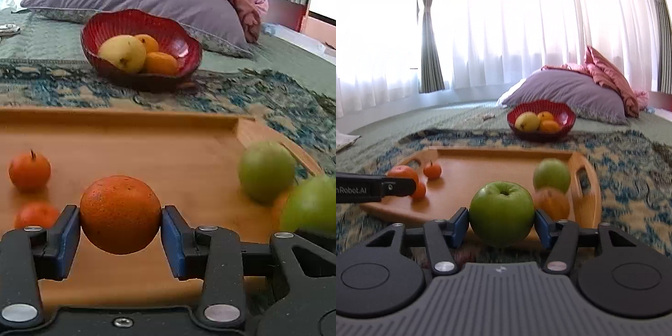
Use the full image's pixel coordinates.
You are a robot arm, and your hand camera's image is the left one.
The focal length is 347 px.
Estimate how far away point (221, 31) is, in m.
0.892
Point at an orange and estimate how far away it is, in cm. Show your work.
Location: (120, 214)
Edge pixels: (120, 175), (120, 254)
Size in the image = 254 - 175 = 79 px
True size ≈ 3.3 cm
Distance from the camera = focal length * true size / size in the image = 347 * 3.3 / 79 = 14.5 cm
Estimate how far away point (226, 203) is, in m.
0.299
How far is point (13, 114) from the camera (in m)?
0.365
